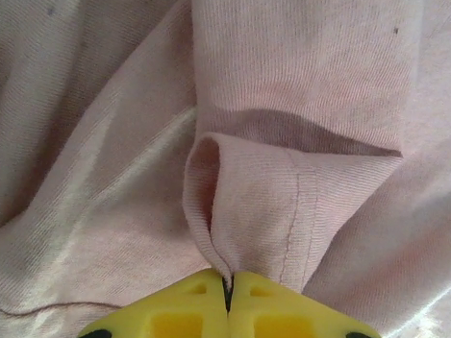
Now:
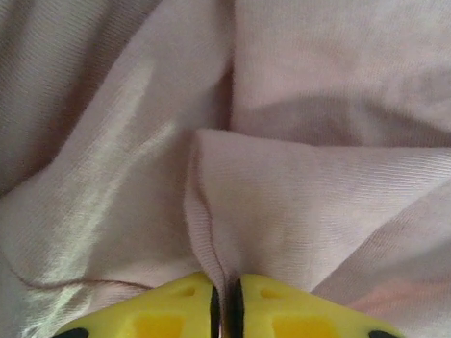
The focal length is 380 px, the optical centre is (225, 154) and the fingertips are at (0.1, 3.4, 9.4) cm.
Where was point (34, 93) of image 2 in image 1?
[7, 157]
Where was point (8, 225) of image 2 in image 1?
out of view
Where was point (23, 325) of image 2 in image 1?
out of view
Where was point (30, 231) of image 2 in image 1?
[6, 271]
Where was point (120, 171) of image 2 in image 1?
[83, 214]
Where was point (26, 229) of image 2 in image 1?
[3, 269]
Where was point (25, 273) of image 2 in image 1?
[4, 304]
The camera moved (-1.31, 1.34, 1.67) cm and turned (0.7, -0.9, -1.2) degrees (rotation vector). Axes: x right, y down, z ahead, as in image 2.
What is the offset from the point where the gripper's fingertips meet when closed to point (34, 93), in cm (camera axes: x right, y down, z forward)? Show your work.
In image 1: (7, 157)
Lens distortion: small
With the camera's turn undone = (7, 157) rotated by (-0.7, 0.9, 1.2) degrees = (15, 157)
Shift in y = 157 - 93 = 64 px
Pixels from centre = 157 - 154 = 3 px
Depth = (focal length * move down - pixels from centre * move ahead) / shift = (380 * 1.34 - 3 * 1.67) / 64 = (509.2 - 5.01) / 64 = 504.19 / 64 = 7.9 cm
Right of the camera = (x - centre x) * depth / focal length = (34 - 225) * 7.9 / 380 = -4.0 cm
Down from the camera = (y - centre y) * depth / focal length = (93 - 154) * 7.9 / 380 = -1.3 cm
Offset = (right, down, depth) - fingertips = (-4.0, -1.3, 7.9) - (0.1, 3.4, 9.4) = (-4.1, -4.7, -1.5) cm
If I closed now, would that point be between the fingertips? no
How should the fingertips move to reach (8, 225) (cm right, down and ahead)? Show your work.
In image 1: out of view, so can't triangulate
Estimated depth ≈ 8.4 cm
Right of the camera = (x - centre x) * depth / focal length = (8 - 225) * 8.4 / 380 = -4.8 cm
Down from the camera = (y - centre y) * depth / focal length = (225 - 154) * 8.4 / 380 = 1.6 cm
Offset = (right, down, depth) - fingertips = (-4.8, 1.6, 8.4) - (0.1, 3.4, 9.4) = (-4.9, -1.8, -1.0) cm
If I closed now, would that point be between the fingertips? no
